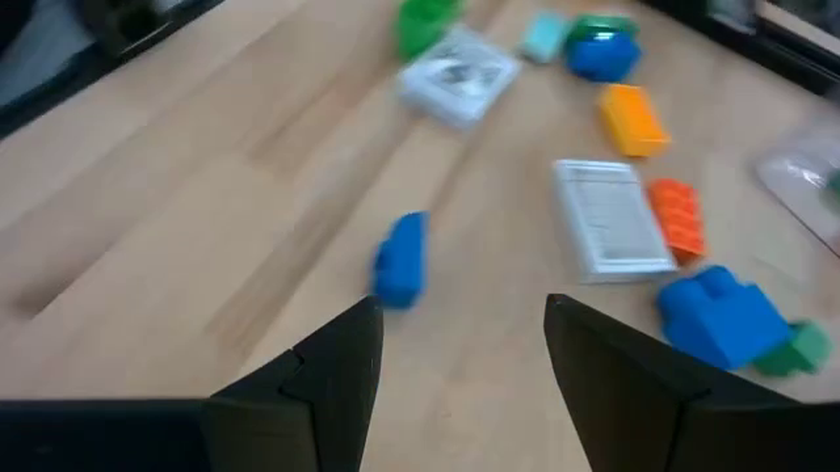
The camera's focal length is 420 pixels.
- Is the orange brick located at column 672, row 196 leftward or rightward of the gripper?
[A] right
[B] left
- A
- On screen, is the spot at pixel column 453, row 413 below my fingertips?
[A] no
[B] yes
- B
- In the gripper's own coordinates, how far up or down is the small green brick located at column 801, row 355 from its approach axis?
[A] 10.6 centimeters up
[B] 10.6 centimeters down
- B
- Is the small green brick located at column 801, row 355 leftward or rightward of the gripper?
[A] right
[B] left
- A
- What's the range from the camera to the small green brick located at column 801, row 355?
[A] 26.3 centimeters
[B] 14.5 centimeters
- A
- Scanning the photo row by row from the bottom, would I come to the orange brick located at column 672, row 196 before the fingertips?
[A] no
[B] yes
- A
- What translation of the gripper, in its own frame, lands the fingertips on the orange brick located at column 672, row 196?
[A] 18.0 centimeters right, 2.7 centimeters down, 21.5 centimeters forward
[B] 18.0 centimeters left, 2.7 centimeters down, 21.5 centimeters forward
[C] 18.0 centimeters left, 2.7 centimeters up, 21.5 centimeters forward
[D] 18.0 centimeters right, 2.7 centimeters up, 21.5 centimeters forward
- A
